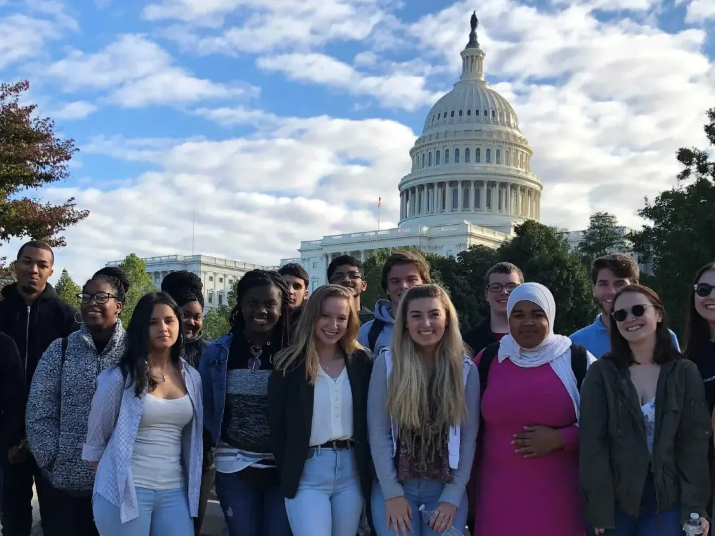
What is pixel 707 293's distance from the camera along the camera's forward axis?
4.68 m

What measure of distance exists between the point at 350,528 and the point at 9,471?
103 inches

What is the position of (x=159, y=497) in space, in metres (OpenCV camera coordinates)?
(-1.11, 1.29, 4.40)

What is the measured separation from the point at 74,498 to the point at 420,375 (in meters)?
2.29

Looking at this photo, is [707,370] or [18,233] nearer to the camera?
[707,370]

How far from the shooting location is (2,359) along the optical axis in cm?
506

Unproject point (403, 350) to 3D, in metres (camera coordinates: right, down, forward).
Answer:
(0.27, 0.47, 4.49)

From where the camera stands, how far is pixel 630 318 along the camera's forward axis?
14.3ft

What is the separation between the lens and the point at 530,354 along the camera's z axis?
4.40 metres

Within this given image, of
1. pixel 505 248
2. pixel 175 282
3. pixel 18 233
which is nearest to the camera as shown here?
pixel 175 282

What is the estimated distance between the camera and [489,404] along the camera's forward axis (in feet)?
14.3

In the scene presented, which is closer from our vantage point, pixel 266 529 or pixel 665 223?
pixel 266 529

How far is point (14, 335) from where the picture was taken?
5714 millimetres

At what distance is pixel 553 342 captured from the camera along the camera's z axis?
14.5 feet

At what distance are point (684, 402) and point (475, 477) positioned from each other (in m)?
1.22

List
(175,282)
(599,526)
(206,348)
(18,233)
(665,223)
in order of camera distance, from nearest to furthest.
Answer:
(599,526) → (206,348) → (175,282) → (18,233) → (665,223)

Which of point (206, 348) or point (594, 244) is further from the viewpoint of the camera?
point (594, 244)

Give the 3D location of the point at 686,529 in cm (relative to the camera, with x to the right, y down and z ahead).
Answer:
(172, 137, 410)

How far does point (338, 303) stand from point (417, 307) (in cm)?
47

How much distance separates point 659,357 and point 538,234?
1497 inches

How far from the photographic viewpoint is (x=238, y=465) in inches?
182

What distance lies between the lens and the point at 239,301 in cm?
500

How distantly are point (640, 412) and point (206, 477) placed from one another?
2.66 metres
